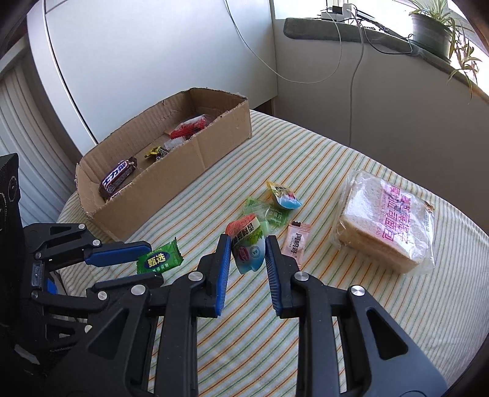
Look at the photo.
**Locate the yellow-blue jelly cup and estimate the distance from the camera (inches).**
282,195, 7 inches

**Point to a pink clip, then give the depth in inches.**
I can't find the pink clip in this picture.

**Where in the image do you see a pink sachet, and how far from the camera (in inches)?**
296,241, 7 inches

